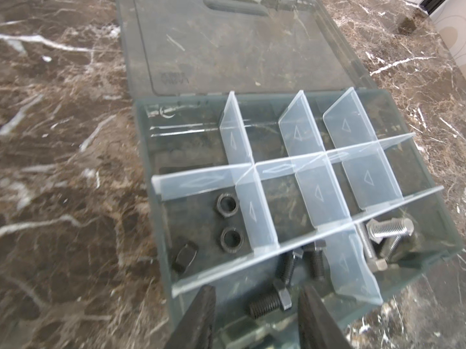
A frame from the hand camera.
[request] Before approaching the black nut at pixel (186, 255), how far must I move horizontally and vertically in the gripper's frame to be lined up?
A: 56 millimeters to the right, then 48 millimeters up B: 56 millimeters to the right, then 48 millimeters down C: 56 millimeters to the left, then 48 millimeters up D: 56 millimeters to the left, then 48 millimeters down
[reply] D: 56 millimeters to the left, then 48 millimeters down
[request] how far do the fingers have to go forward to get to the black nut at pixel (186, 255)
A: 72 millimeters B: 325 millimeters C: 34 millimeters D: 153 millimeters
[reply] A: 72 millimeters
